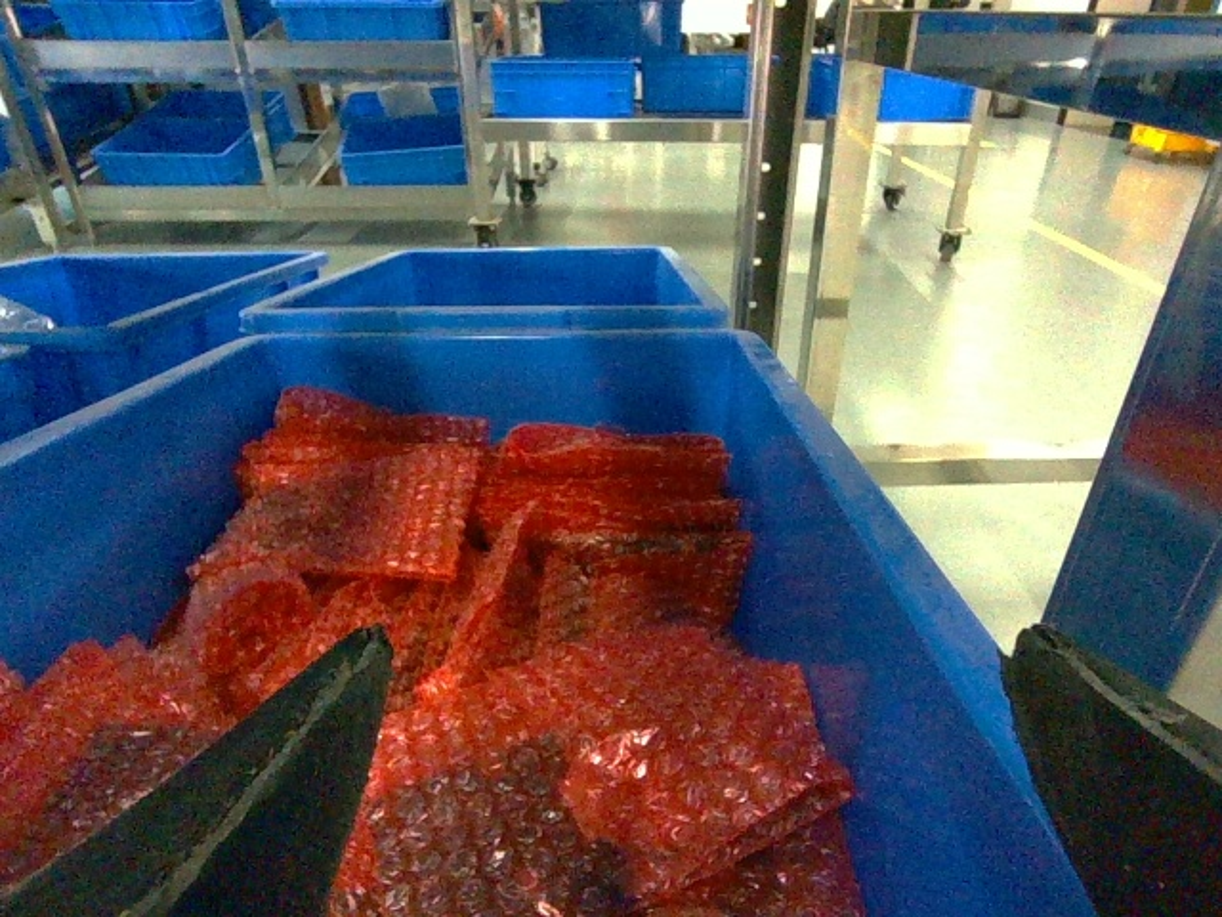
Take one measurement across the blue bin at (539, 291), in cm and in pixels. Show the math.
Actual size: about 35.5 cm
Edge pixels: (291, 291), (713, 291)
Size in the image = 713 - 291 = 422 px
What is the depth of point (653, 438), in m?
0.46
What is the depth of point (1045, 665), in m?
0.09
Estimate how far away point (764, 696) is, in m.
0.27
